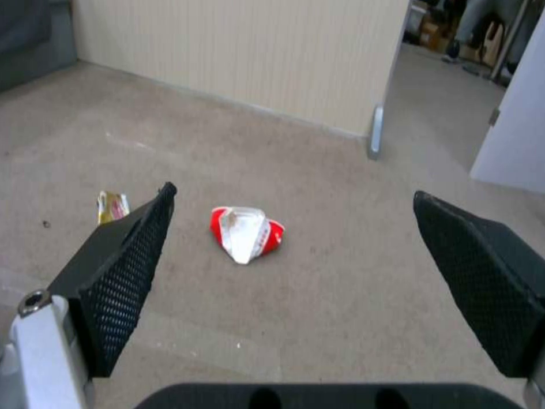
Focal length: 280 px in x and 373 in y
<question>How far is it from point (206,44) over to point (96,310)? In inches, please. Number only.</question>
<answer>45.2</answer>
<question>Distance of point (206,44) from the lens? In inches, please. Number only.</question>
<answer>43.0</answer>
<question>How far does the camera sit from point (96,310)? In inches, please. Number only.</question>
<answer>2.9</answer>
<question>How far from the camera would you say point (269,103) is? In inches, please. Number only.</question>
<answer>45.0</answer>
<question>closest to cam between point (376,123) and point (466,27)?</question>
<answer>point (376,123)</answer>
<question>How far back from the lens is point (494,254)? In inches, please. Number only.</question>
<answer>3.2</answer>
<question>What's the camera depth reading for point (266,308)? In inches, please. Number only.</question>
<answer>20.0</answer>
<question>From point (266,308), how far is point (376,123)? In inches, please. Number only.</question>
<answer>29.9</answer>
